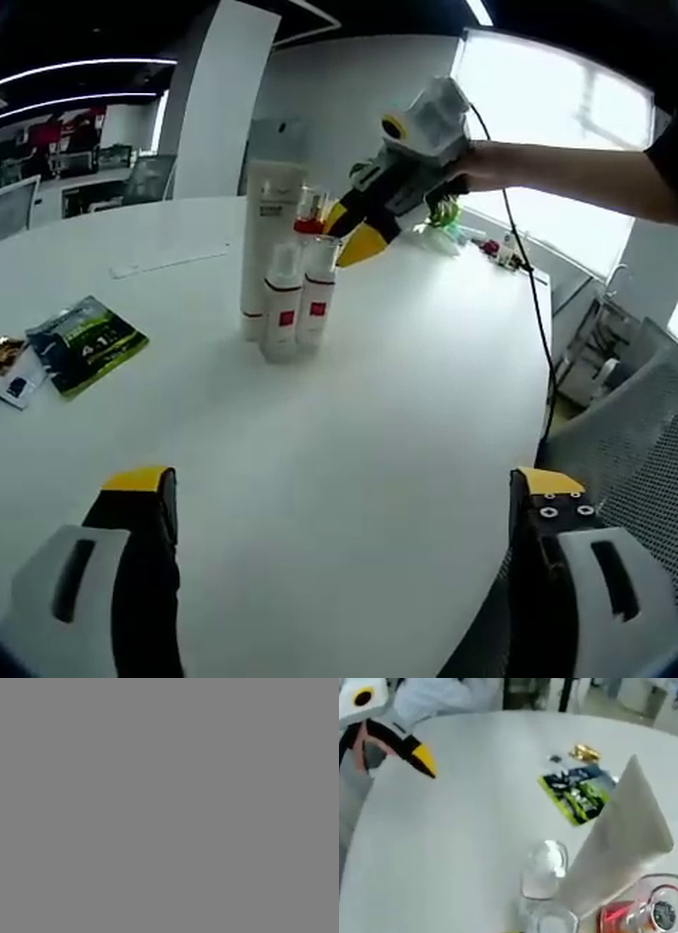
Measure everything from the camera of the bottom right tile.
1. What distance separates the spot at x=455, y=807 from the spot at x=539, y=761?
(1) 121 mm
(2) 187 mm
(2) 187 mm
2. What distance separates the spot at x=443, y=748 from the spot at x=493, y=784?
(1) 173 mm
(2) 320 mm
(1) 173 mm
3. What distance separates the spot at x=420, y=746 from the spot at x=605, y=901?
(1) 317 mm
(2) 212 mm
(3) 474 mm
(1) 317 mm
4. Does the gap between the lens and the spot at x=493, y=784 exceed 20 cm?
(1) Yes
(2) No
(1) Yes
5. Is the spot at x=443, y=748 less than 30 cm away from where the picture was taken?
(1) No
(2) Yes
(1) No
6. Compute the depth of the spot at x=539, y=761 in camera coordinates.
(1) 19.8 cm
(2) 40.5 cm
(2) 40.5 cm
